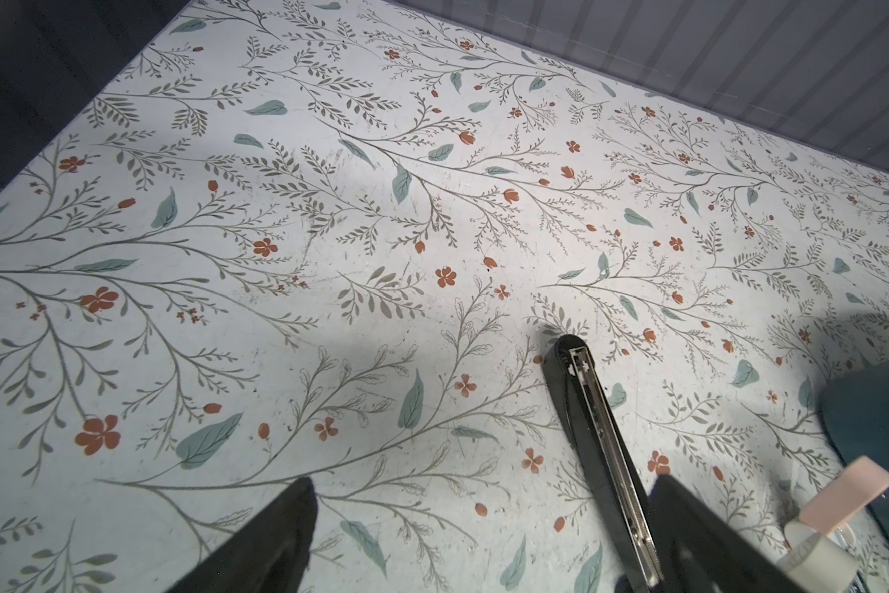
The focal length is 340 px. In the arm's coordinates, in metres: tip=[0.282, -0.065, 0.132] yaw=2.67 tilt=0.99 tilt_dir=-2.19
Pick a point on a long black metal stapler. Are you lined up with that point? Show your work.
Long black metal stapler: at (601, 438)
Going straight down, the gripper lands at: (435, 501)
Gap right in the picture ≈ 0.096 m
Gap up in the picture ≈ 0.030 m
Picture right, in the arm's axes = (cos(yaw), sin(yaw)) = (cos(2.67), sin(2.67)) = (-0.891, 0.454)
Picture up, in the arm's axes = (-sin(yaw), cos(yaw)) = (-0.454, -0.891)
Move = gap right × picture right + gap up × picture up = 0.096 × (-0.891, 0.454) + 0.030 × (-0.454, -0.891) = (-0.099, 0.017) m
New position = tip + move = (0.282, -0.065) + (-0.099, 0.017) = (0.183, -0.048) m
Length of the move = √((-0.099)² + 0.017²) = 0.100 m
Lined up (within 0.02 m)? 0.100 ≥ 0.02, so no
